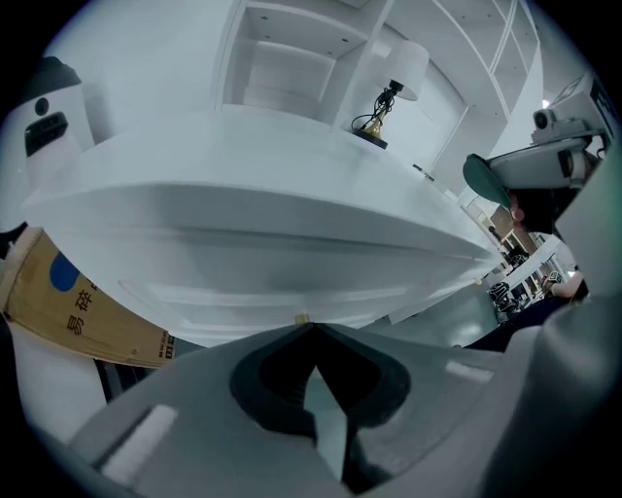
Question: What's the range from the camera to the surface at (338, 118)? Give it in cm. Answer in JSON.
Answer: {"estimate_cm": 26.8}

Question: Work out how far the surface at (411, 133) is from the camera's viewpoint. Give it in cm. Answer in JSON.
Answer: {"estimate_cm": 48.7}

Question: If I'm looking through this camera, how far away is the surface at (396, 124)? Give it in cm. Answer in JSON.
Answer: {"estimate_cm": 45.4}

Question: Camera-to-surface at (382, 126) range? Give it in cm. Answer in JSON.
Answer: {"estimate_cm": 46.2}

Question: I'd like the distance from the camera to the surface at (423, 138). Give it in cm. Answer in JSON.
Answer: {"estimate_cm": 50.2}

